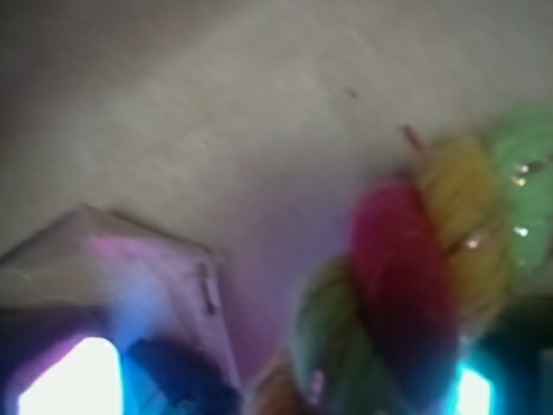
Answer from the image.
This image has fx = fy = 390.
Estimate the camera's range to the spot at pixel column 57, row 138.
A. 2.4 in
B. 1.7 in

A.

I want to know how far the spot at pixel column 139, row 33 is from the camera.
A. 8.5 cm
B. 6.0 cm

B.

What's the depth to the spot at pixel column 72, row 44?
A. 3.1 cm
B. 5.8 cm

B.

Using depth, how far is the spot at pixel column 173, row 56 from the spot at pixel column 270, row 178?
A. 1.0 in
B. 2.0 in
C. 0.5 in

A.

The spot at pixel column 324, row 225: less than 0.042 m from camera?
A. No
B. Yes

A.

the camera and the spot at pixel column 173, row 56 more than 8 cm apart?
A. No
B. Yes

A.

